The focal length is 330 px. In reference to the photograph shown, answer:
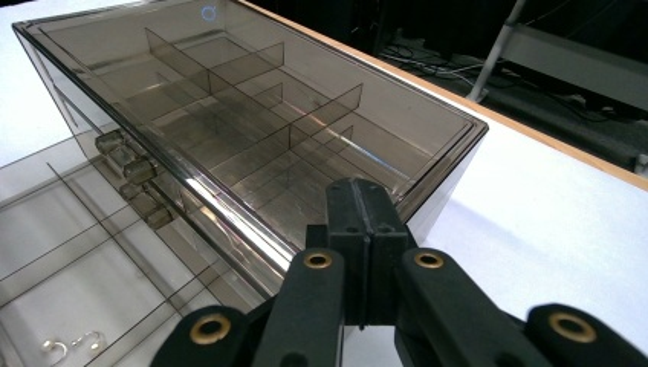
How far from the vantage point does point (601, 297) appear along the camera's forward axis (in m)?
0.225

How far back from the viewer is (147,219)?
0.556 feet

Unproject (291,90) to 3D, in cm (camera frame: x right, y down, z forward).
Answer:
(-2.5, -7.0, 25.4)

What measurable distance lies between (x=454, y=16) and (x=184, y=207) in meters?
2.051

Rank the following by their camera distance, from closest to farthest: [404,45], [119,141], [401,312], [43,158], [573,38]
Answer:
1. [401,312]
2. [119,141]
3. [43,158]
4. [573,38]
5. [404,45]

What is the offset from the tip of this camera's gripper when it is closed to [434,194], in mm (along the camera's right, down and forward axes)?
(40, -1, 32)

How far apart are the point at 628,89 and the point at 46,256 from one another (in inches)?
71.84

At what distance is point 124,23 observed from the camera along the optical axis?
0.214 meters

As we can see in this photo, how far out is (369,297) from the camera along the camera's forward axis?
0.256ft

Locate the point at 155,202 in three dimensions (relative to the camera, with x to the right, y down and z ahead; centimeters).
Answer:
(-8.8, 1.0, 17.3)

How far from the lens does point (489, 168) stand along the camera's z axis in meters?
0.304

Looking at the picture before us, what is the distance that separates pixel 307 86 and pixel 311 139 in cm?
5.9

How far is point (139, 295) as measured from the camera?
0.636ft

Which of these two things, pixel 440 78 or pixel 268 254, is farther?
pixel 440 78

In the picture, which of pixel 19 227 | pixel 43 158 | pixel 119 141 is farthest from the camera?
pixel 43 158

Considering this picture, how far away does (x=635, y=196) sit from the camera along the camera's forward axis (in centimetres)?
30.0

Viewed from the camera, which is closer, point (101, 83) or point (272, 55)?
point (101, 83)

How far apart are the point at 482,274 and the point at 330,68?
6.91 inches

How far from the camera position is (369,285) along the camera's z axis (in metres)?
0.078

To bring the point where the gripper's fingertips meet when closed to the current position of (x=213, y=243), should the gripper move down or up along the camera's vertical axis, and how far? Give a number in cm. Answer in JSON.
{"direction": "down", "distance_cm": 1.9}

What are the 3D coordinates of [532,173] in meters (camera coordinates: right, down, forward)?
(0.193, -0.009, 0.306)

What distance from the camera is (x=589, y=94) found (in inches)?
67.65

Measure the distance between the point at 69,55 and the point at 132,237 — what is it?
0.370ft

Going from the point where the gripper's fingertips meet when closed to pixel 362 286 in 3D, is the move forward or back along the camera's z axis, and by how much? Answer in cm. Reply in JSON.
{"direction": "back", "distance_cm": 3.4}

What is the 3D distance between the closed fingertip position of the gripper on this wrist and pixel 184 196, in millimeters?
70

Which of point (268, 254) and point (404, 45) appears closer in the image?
point (268, 254)
